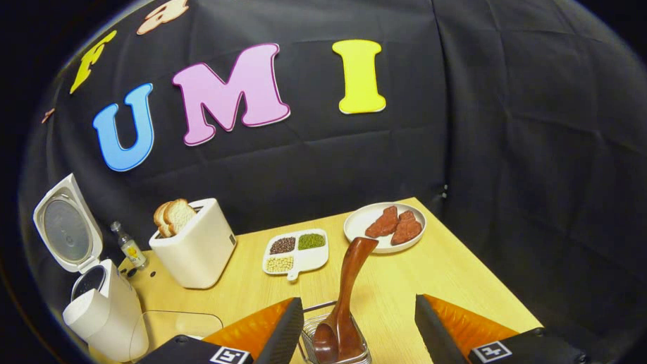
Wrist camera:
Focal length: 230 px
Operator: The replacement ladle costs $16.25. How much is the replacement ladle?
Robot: It costs $16.25.
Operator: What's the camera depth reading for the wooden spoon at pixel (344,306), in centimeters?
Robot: 22.4 cm
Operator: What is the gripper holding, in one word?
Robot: Nothing
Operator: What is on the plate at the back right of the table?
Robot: It holds two reddish-brown pieces that look like meat.
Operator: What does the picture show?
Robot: A gripper faces a wooden table set with kitchen items and food, in front of a black cloth backdrop with colourful letters.
